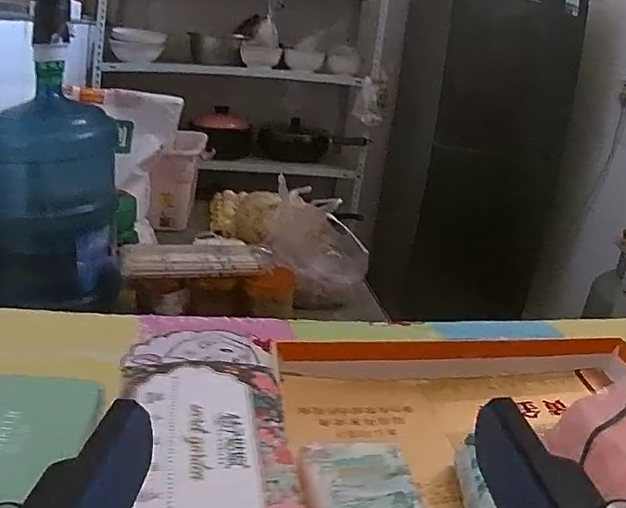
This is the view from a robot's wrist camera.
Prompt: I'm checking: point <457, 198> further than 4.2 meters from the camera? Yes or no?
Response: No.

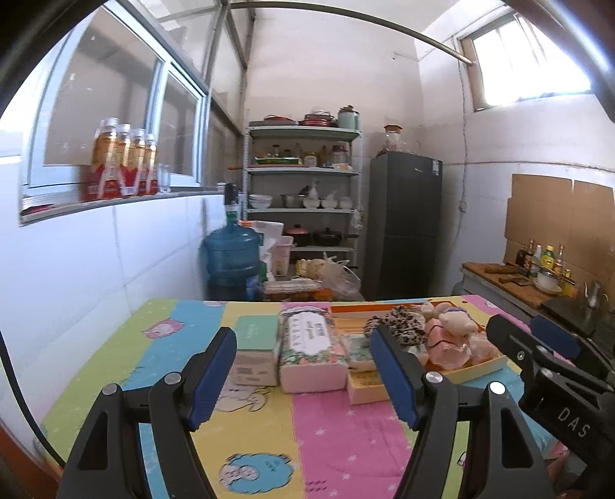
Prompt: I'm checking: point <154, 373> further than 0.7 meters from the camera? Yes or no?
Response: No.

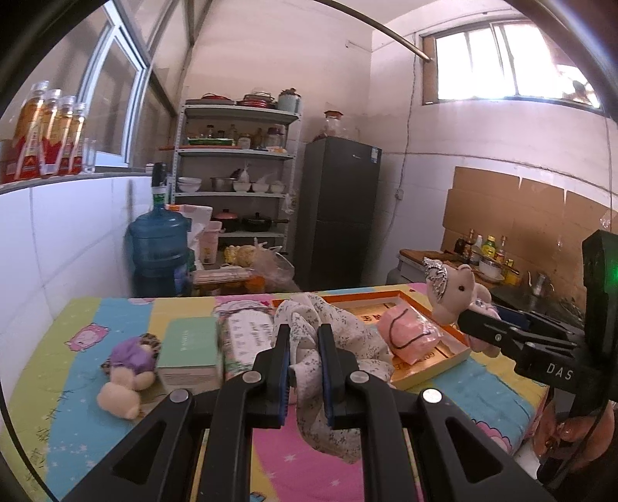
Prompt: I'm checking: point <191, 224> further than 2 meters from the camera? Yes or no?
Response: No.

